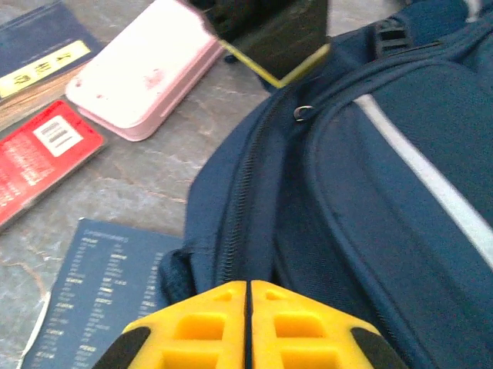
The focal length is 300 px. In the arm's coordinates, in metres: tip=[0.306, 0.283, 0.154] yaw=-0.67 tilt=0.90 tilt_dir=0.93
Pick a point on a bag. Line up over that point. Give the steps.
Bag: pixel (393, 244)
Spot straight below the gripper: (255, 306)
Offset right in the picture: about 0.074 m
Offset up in the picture: about 0.031 m
Picture right, in the arm's axes = (cos(yaw), sin(yaw)) = (cos(-0.67), sin(-0.67)) = (0.784, -0.621)
Picture up, in the arm's axes = (-sin(yaw), cos(yaw)) = (0.621, 0.784)
Move = offset right * picture right + offset up * picture up = 0.074 * (0.784, -0.621) + 0.031 * (0.621, 0.784) = (0.077, -0.022) m
Goal = tip + move = (0.306, 0.283) + (0.077, -0.022) = (0.383, 0.261) m
Length of the move = sqrt(0.077^2 + (-0.022)^2) = 0.080 m
Lined up to begin with (within 0.02 m)? 0.080 >= 0.02, so no
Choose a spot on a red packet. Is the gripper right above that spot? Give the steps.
Red packet: pixel (51, 145)
Spot straight below the gripper: (255, 306)
Offset right in the picture: about -0.182 m
Offset up in the picture: about 0.138 m
Picture right, in the arm's axes = (cos(yaw), sin(yaw)) = (cos(-0.67), sin(-0.67)) = (0.784, -0.621)
Picture up, in the arm's axes = (-sin(yaw), cos(yaw)) = (0.621, 0.784)
Move = offset right * picture right + offset up * picture up = -0.182 * (0.784, -0.621) + 0.138 * (0.621, 0.784) = (-0.057, 0.221) m
Goal = tip + move = (0.306, 0.283) + (-0.057, 0.221) = (0.249, 0.504) m
Length of the move = sqrt((-0.057)^2 + 0.221^2) = 0.228 m
Lined up (within 0.02 m)? 0.228 >= 0.02, so no
